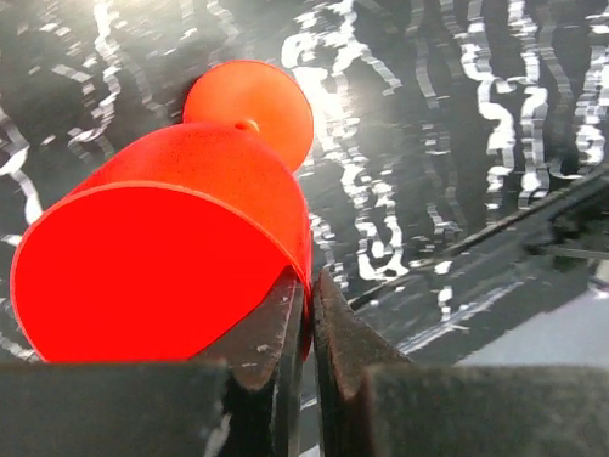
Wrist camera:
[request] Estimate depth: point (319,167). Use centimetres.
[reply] 35.0 centimetres.
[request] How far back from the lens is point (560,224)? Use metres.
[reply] 0.463 metres.
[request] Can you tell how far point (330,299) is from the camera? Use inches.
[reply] 4.3 inches.
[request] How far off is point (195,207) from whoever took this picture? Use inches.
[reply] 6.4 inches.
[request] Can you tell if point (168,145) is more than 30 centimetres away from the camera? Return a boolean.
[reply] False
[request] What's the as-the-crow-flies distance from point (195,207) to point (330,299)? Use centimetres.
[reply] 7.1 centimetres.
